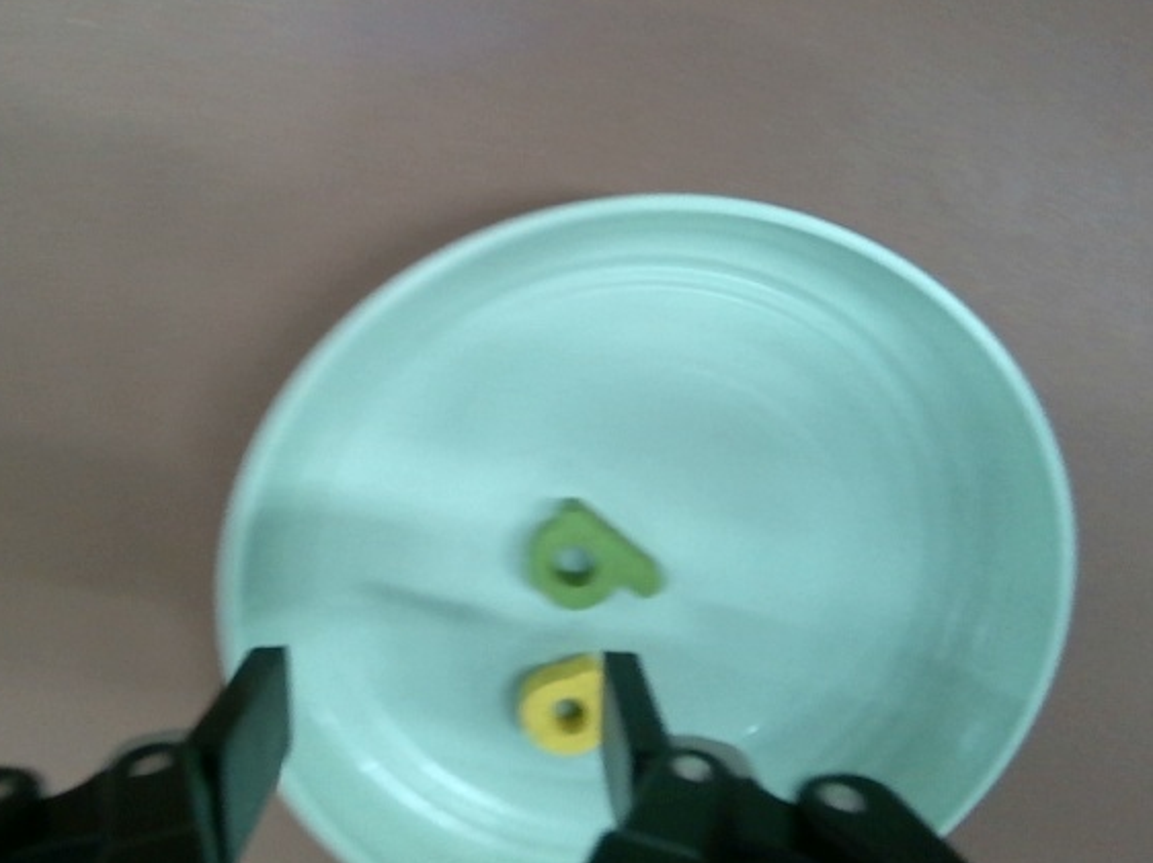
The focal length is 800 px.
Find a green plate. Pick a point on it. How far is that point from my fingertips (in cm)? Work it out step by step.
Where the fingertips would meet: pixel (449, 689), depth ≈ 16.4 cm
Green plate: pixel (825, 380), depth ≈ 19.2 cm
Forward = object depth - fingertip depth = 19.2 - 16.4 = 2.8 cm
Right of the fingertips ≈ 8.9 cm
Down from the fingertips ≈ -6.5 cm
Total distance = √(forward² + right² + down²) = √(2.8² + 8.9² + (-6.5)²) = 11.4 cm
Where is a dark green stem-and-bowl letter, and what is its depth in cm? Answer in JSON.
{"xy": [583, 558], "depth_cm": 20.5}
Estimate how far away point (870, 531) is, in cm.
20.3
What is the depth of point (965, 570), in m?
0.20
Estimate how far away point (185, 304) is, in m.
0.19
